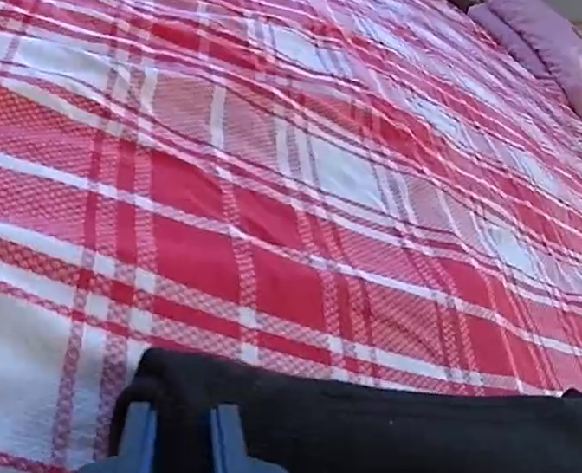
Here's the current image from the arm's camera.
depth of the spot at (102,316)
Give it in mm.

144 millimeters

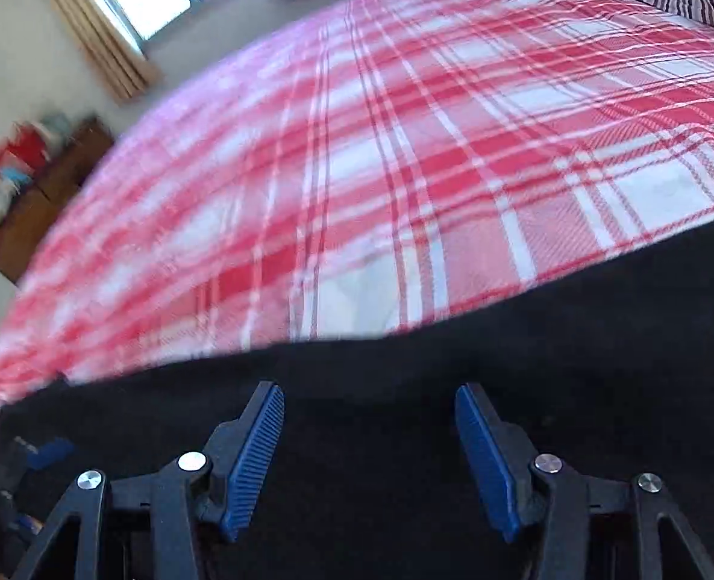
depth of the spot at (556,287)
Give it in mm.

128 millimeters

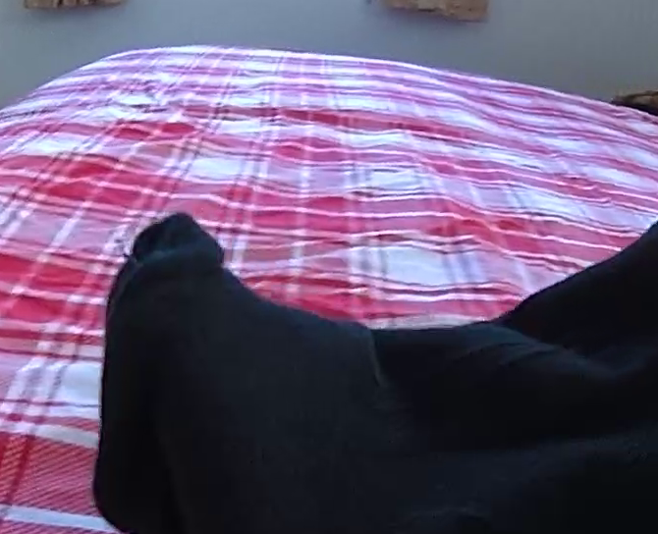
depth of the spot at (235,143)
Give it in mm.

622 millimeters

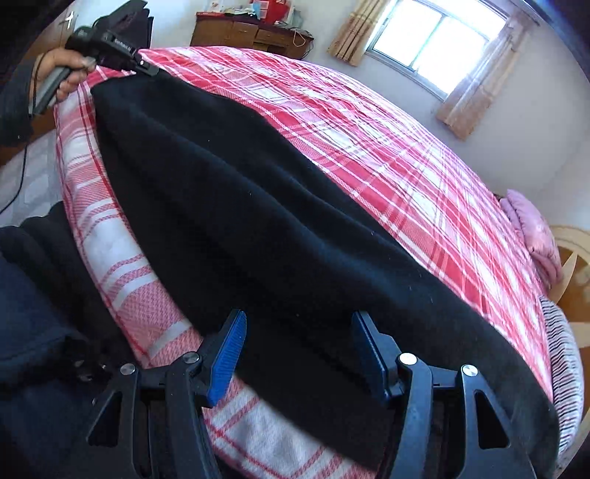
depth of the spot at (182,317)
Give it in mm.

114 millimeters

